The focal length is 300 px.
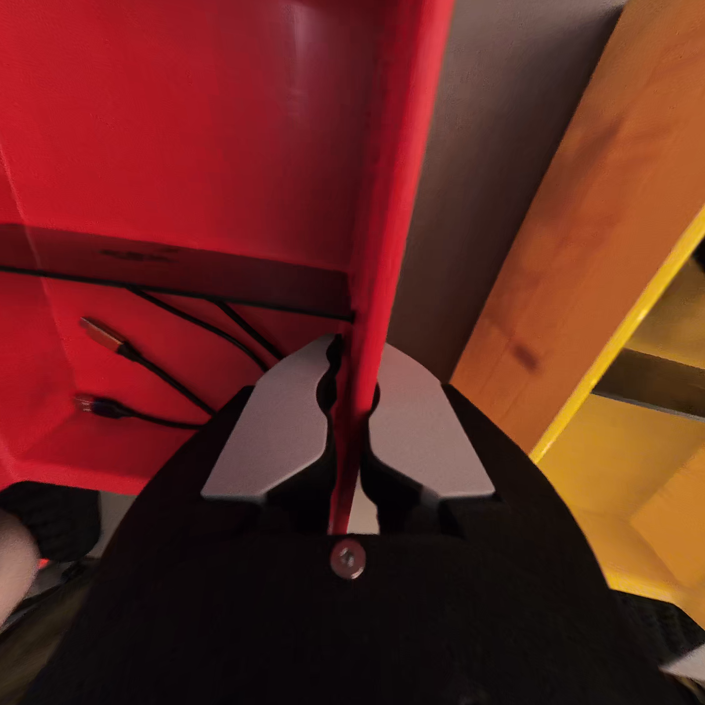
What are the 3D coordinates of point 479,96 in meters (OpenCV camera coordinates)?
(0.057, -0.115, 0.133)

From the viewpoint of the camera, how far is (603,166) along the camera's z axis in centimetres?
9.9

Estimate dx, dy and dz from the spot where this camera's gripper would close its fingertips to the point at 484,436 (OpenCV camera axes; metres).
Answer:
(0.036, 0.029, -0.067)

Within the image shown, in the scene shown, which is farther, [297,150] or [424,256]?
[424,256]

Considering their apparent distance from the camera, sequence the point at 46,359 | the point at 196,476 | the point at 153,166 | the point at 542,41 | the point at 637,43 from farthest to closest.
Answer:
the point at 46,359 > the point at 153,166 > the point at 542,41 > the point at 637,43 > the point at 196,476

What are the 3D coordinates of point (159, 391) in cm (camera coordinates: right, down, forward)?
(-13.7, 2.7, 21.0)

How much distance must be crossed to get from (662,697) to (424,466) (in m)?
0.04

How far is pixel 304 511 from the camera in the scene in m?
0.07

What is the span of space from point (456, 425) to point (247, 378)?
6.19 inches

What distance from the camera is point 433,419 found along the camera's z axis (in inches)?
3.29

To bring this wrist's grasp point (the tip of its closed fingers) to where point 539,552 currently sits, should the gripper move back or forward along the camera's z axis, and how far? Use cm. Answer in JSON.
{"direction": "back", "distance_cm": 9.1}

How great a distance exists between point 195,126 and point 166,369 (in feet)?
0.47

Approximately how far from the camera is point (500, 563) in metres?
0.05

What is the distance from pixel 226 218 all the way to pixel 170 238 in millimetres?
35

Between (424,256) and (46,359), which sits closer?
(424,256)

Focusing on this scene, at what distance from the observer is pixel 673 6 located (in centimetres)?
8.9

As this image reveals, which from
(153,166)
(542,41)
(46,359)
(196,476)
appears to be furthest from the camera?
(46,359)

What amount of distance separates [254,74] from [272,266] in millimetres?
82

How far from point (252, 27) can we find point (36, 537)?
16.29 inches

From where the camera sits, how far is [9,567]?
242 mm

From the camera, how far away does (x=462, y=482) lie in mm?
67

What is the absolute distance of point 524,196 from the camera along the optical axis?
0.15m

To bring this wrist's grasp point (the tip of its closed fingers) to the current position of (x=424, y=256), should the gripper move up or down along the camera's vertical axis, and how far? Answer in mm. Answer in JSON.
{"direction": "up", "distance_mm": 47}

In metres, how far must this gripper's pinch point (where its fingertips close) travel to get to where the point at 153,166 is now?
0.13

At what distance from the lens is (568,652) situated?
4.1 cm

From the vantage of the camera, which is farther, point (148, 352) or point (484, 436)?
point (148, 352)

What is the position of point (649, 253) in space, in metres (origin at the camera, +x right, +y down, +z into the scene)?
(0.071, -0.023, 0.070)
